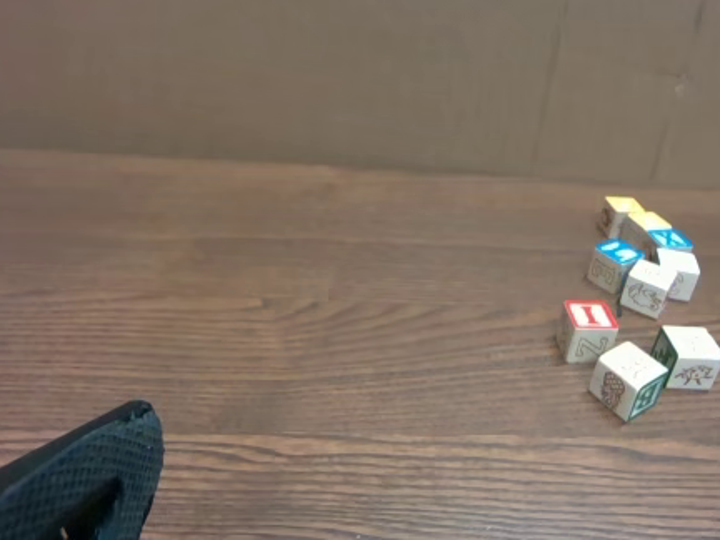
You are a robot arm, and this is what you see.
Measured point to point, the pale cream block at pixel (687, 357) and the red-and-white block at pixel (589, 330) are 2.4 inches apart.
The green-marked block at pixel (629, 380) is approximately 1.7 inches in width.
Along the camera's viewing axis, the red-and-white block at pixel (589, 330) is 13.7 inches out.
